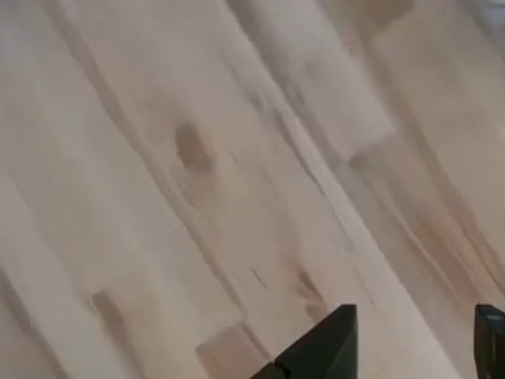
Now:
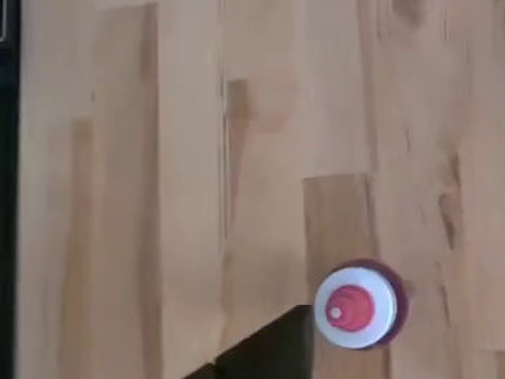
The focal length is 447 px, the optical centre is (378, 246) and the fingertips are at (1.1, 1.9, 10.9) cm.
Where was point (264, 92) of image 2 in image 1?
[123, 294]
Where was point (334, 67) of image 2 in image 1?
[166, 244]
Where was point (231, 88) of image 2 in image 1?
[97, 303]
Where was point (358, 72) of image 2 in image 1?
[188, 238]
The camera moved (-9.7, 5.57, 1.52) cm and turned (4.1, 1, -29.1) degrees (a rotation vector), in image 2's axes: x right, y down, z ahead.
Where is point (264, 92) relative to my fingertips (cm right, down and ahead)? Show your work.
Match in image 1: (123, 294)
Lens distortion: small
Corrected for the turn = (123, 294) rotated by (-4.1, -1, 29.1) degrees = (114, 192)
Disparity in x = 114 − 264 = -150 px
Pixels from centre = 114 − 378 = -264 px
Depth = (focal length × move right − pixels from centre × move ahead) ÷ disparity = (447 × (-9.7) − (-264) × 1.52) ÷ (-150) = (-4335.9 − (-401.28)) ÷ (-150) = -3934.62 ÷ (-150) = 26.2 cm
Right of the camera = (x − centre x) × depth ÷ focal length = (264 − 378) × 26.2 ÷ 447 = -6.7 cm
Down from the camera = (y − centre y) × depth ÷ focal length = (92 − 246) × 26.2 ÷ 447 = -9.0 cm
Offset = (right, down, depth) − fingertips = (-6.7, -9.0, 26.2) − (1.1, 1.9, 10.9) = (-7.8, -10.9, 15.3) cm
If I closed now, would that point be between the fingertips? no
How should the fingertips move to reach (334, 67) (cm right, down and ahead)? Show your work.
Match in image 1: (166, 244)
Lens distortion: small
Corrected for the turn = (166, 244) rotated by (-4.1, -1, 29.1) degrees = (178, 170)
Disparity in x = 178 − 334 = -156 px
Pixels from centre = 178 − 378 = -200 px
Depth = (focal length × move right − pixels from centre × move ahead) ÷ disparity = (447 × (-9.7) − (-200) × 1.52) ÷ (-156) = (-4335.9 − (-304)) ÷ (-156) = -4031.9 ÷ (-156) = 25.8 cm
Right of the camera = (x − centre x) × depth ÷ focal length = (334 − 378) × 25.8 ÷ 447 = -2.5 cm
Down from the camera = (y − centre y) × depth ÷ focal length = (67 − 246) × 25.8 ÷ 447 = -10.3 cm
Offset = (right, down, depth) − fingertips = (-2.5, -10.3, 25.8) − (1.1, 1.9, 10.9) = (-3.6, -12.2, 14.9) cm
If I closed now, would that point be between the fingertips? no
